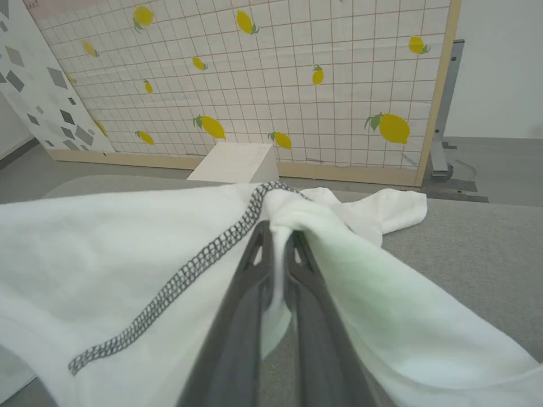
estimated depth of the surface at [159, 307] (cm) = 11.4
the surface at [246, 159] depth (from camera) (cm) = 90.4
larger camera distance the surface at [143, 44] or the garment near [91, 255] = surface at [143, 44]
